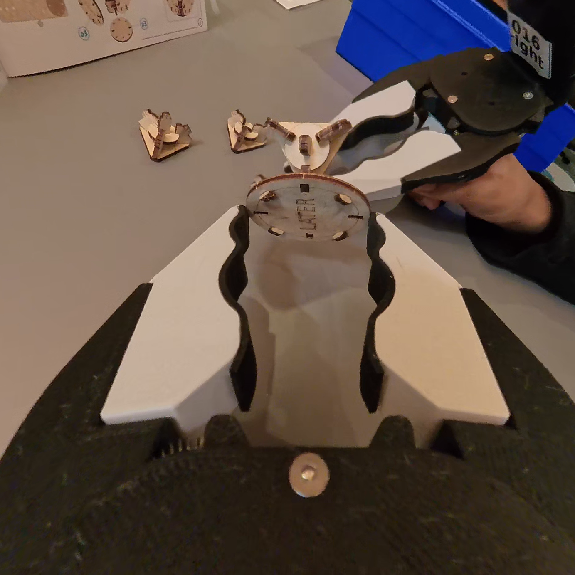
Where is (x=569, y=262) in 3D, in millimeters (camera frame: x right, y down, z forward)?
(253, -26, 276)

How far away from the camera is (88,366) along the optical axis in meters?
0.077

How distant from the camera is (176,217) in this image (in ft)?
0.628

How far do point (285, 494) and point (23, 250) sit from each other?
16.1 centimetres

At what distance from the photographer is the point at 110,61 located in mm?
228

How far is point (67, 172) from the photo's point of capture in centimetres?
17.9

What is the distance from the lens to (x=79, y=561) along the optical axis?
49 millimetres

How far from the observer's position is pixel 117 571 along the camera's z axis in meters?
0.048

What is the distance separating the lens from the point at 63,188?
0.175 metres

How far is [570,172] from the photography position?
2700 millimetres

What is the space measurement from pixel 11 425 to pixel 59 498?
9.4cm

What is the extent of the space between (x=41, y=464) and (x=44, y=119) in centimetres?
20.0

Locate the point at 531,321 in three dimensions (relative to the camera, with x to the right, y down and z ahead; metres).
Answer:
(0.209, 0.025, 0.272)

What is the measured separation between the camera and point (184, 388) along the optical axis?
0.071 metres

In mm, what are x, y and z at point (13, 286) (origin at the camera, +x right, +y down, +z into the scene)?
(-111, -3, 149)

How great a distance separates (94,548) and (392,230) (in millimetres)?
103

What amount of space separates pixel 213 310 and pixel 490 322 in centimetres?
6.8
